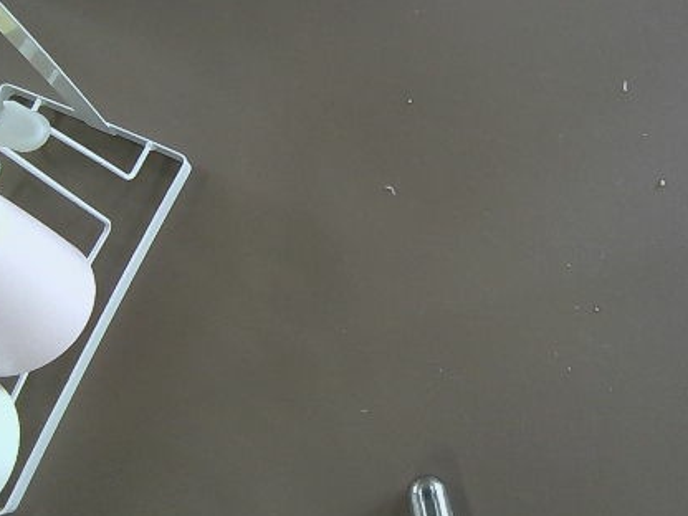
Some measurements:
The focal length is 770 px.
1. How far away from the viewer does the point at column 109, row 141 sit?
Maybe 0.507m.
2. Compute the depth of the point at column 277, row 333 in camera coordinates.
Its depth is about 0.478m.
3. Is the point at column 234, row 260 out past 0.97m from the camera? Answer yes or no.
No
